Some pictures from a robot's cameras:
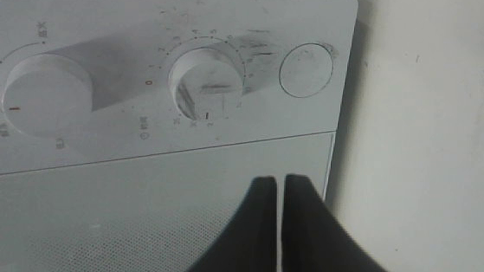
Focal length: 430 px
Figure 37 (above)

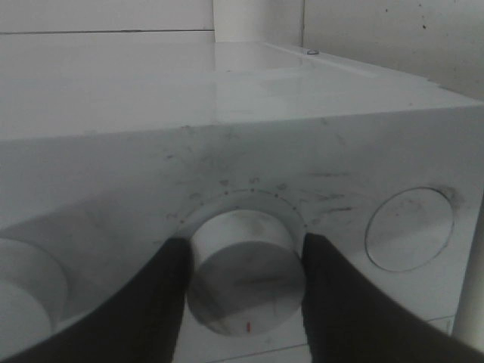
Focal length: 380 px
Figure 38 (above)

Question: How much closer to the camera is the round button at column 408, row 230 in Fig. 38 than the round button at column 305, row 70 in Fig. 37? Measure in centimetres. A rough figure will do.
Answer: 12 centimeters

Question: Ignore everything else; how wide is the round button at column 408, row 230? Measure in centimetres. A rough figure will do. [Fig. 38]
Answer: about 4 centimeters

